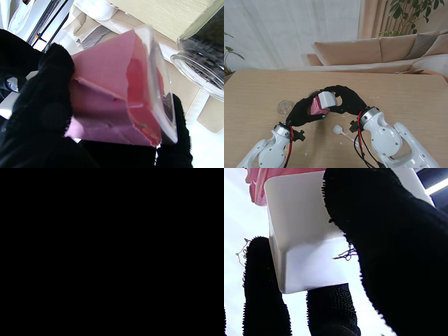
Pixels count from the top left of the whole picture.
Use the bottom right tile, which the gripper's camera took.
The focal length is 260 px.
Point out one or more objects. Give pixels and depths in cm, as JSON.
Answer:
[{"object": "lid", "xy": [304, 241], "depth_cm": 10.0}]

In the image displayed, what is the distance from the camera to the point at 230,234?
58.2 cm

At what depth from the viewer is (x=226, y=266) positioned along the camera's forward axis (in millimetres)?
541

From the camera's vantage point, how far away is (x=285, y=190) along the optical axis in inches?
4.09

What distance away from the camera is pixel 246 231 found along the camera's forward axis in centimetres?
61.2

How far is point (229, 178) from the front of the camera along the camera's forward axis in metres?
0.654

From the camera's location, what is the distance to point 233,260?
0.559 metres

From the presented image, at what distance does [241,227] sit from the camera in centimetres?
60.9
